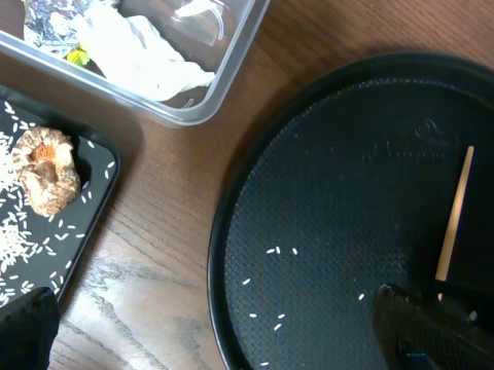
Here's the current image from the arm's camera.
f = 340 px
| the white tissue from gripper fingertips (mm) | 200 |
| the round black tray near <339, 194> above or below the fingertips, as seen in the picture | above |
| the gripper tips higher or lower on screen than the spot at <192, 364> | higher |
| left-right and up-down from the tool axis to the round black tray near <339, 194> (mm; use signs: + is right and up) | (+105, -61) |
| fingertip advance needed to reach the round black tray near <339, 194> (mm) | 183 |
